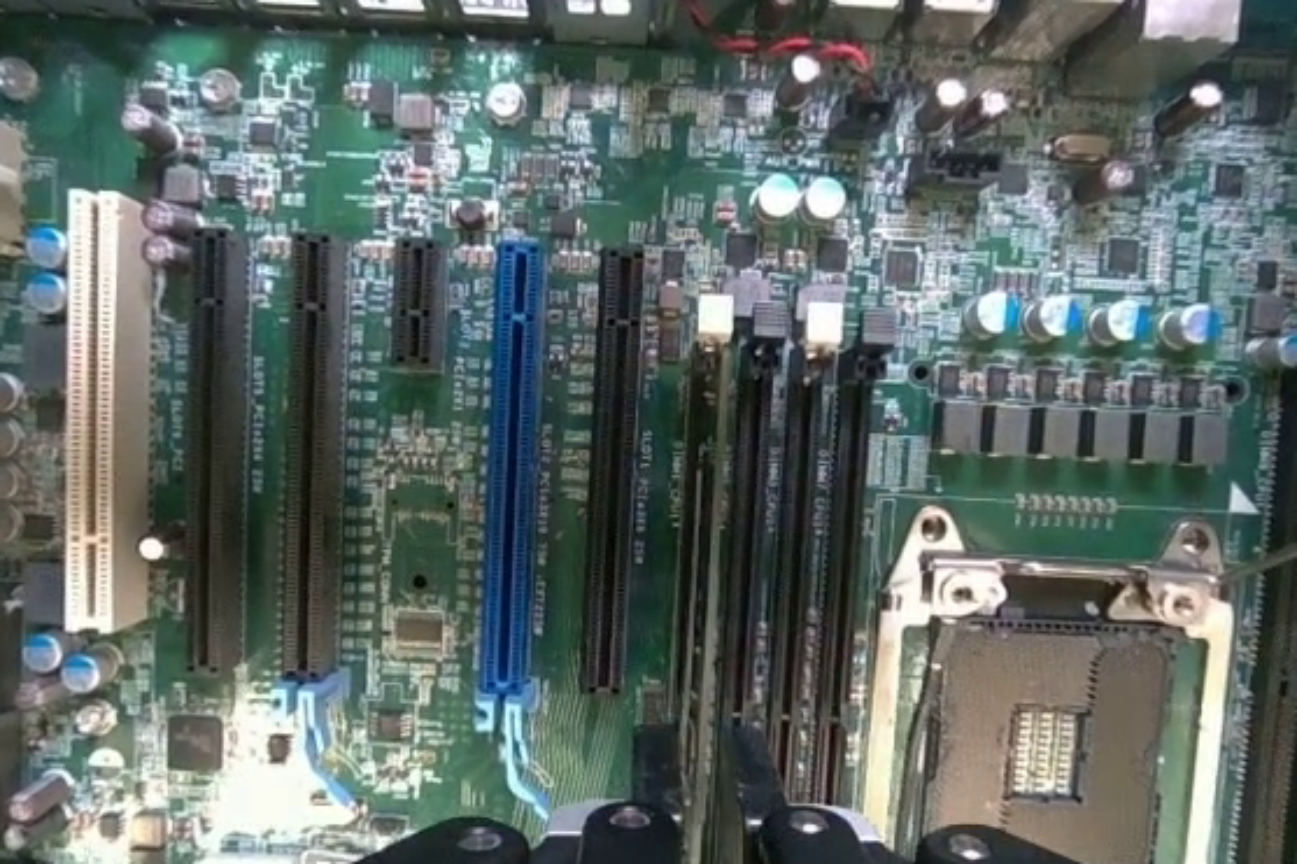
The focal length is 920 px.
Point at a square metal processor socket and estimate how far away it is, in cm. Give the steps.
Location: (1046, 732)
Edges: (870, 687), (1223, 714)
Apparent span = √((1223 - 870)² + (714 - 687)²) = 354 px
True span ≈ 7.7 cm
Distance from the camera = focal length · true span / apparent span = 920 · 7.7 / 354 = 20.0 cm
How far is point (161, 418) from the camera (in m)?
0.188
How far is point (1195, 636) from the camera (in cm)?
19.4
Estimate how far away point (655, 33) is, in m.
0.180
